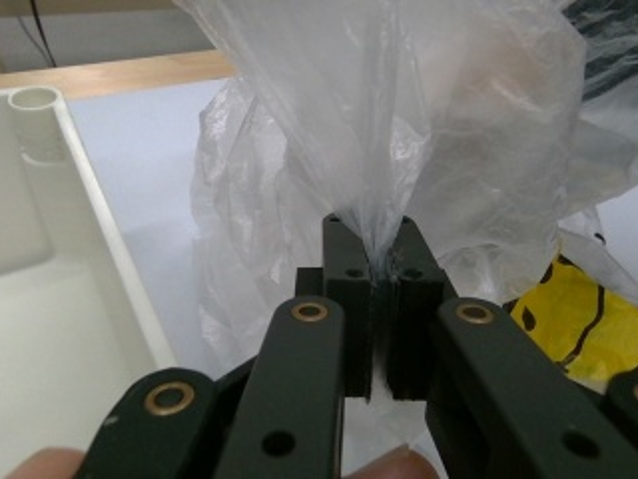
At what distance from the camera does pixel (567, 296) appear?
(1) 20.8 cm
(2) 12.8 cm
=> (1) 20.8 cm
Find the distance between pixel (66, 296) and the camera.
(1) 19.9 cm
(2) 11.0 cm
=> (1) 19.9 cm
What is the direct line distance between pixel (36, 392) and pixel (567, 296)?
(1) 23.6 cm
(2) 14.9 cm
=> (1) 23.6 cm
Roughly how far is pixel (186, 168) from pixel (82, 340) in the actual scene?
(1) 9.1 cm
(2) 4.6 cm
(3) 6.4 cm
(4) 12.7 cm
=> (4) 12.7 cm
Is the camera more than 10 cm away from pixel (82, 340)?
(1) Yes
(2) No
=> (1) Yes
